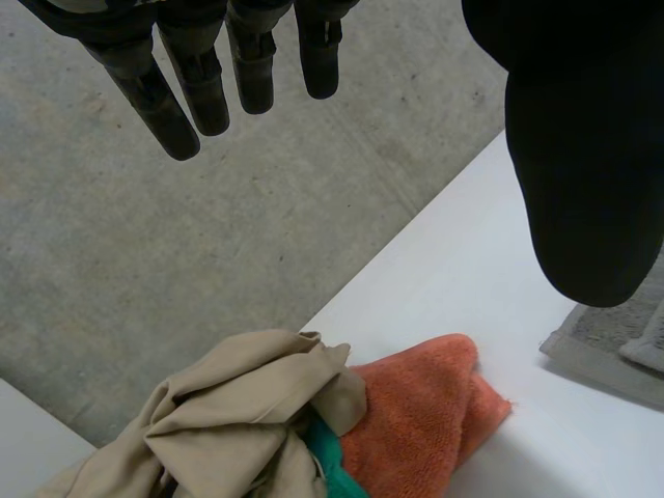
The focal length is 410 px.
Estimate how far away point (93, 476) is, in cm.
24.9
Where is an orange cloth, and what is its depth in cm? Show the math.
Pixel: (415, 406)
Opposite edges: (342, 451), (500, 395)
Size in pixels = √((500 − 342)² + (451 − 395)²) = 168 px
Real size ≈ 11.2 cm
Depth = focal length × real size / size in pixels = 410 × 11.2 / 168 = 27.3 cm
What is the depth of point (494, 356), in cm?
30.0
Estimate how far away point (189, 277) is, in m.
0.569
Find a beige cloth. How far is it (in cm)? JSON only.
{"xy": [240, 416], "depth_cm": 26.1}
